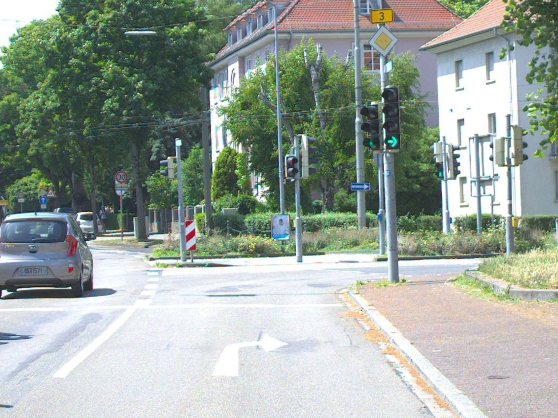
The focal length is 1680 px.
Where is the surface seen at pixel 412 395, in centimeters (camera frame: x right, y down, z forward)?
(110, 152, 1376)

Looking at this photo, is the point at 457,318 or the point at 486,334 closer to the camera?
the point at 486,334

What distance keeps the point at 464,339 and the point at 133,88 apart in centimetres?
5904

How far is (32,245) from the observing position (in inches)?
1116

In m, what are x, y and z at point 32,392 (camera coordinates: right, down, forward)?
(-2.10, 1.55, 14.25)

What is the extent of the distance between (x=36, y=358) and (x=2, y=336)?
316 cm

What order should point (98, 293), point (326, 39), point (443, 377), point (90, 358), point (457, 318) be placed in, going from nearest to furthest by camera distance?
point (443, 377)
point (90, 358)
point (457, 318)
point (98, 293)
point (326, 39)

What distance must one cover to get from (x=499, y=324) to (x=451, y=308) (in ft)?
10.5

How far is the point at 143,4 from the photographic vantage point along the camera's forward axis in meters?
76.4

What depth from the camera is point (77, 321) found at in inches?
912

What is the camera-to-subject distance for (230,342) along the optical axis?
19.2 m

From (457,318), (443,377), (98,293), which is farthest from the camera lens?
(98,293)

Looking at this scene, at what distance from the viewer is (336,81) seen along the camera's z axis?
7968cm

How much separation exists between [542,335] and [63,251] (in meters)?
12.4

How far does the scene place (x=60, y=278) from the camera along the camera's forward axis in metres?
28.3

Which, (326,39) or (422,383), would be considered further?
(326,39)

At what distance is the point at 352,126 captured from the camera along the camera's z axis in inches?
2923

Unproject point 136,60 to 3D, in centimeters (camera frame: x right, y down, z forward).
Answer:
(-656, -681, 7755)

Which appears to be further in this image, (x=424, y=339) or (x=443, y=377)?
(x=424, y=339)

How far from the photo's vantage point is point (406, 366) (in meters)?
16.1

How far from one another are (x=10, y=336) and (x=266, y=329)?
3162mm

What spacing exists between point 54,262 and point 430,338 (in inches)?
453

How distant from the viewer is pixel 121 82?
253 feet
